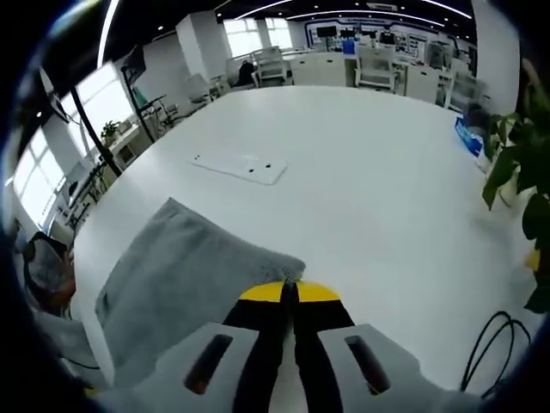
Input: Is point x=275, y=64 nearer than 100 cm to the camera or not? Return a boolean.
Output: false
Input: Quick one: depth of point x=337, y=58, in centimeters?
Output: roughly 170.0 cm
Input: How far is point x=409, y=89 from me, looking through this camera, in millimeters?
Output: roughly 1491 mm
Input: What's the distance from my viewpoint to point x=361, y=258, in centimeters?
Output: roughly 19.6 cm
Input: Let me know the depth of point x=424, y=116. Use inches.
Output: roughly 15.6 in
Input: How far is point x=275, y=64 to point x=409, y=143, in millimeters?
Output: roughly 2596 mm
